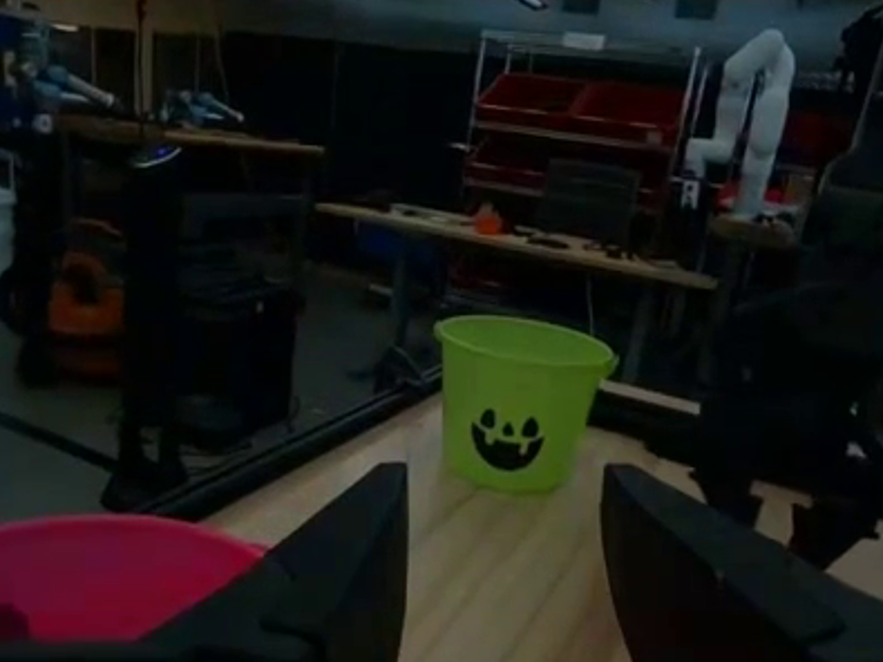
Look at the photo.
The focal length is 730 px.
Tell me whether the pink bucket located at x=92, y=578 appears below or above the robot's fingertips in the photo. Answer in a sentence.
The pink bucket located at x=92, y=578 appears below the robot's fingertips in the photo.
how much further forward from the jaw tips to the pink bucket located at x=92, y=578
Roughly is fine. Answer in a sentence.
The approach depth from the fingertips to the pink bucket is about 13 centimetres.
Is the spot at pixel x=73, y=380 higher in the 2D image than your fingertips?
Yes.
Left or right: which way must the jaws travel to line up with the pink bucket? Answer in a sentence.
From the hand's current position, the pink bucket is to the left.
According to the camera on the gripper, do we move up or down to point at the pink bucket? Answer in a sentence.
For the fingers to point right at the pink bucket, the wrist-cam view says move down.
